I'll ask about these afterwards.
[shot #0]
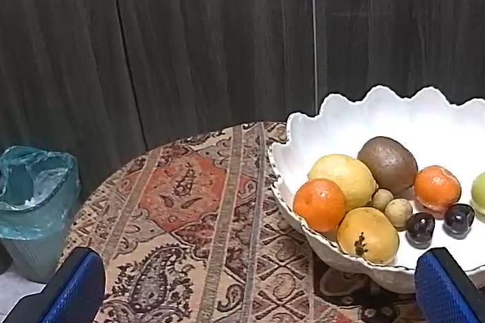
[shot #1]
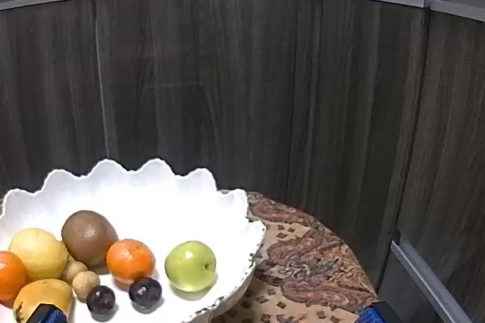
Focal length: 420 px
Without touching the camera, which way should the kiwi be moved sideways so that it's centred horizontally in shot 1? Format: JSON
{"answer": "right"}
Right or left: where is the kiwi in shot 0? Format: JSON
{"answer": "right"}
